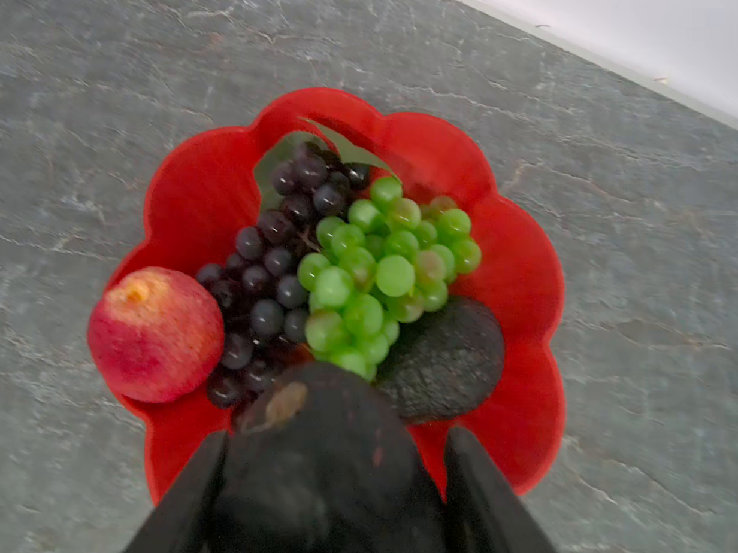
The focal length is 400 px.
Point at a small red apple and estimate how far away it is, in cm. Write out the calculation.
Position in the image: (156, 318)
Edges: (115, 286), (198, 386)
Size in the image = √((198 − 115)² + (386 − 286)²) = 130 px
Real size ≈ 5.6 cm
Depth = focal length × real size / size in the image = 400 × 5.6 / 130 = 17.2 cm
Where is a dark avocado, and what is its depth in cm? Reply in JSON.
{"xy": [439, 371], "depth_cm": 20.6}
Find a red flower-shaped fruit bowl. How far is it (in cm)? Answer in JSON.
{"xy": [204, 191], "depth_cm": 25.0}
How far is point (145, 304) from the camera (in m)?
0.174
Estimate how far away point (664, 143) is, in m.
0.350
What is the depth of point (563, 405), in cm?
21.3
